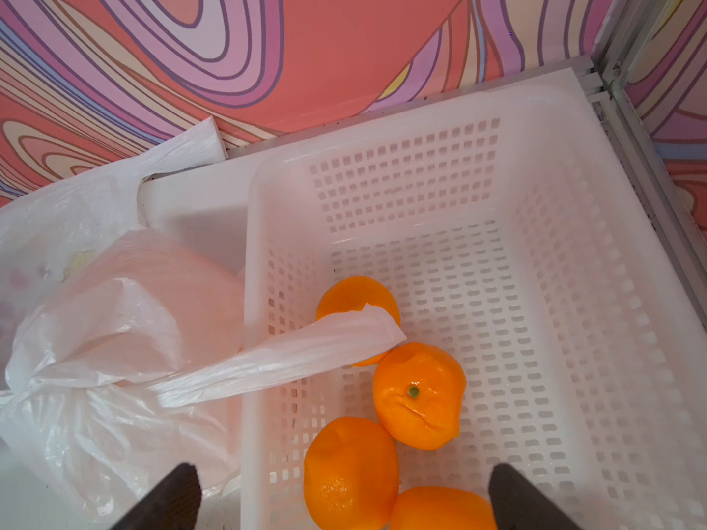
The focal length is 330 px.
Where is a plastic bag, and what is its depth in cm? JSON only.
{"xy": [104, 416], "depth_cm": 18.7}
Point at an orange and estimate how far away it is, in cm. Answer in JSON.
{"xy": [350, 471], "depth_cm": 22.3}
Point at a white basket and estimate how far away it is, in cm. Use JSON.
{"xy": [471, 199], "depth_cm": 33.3}
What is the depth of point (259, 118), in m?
0.458
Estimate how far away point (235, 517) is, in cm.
30.1
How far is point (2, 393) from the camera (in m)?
0.198
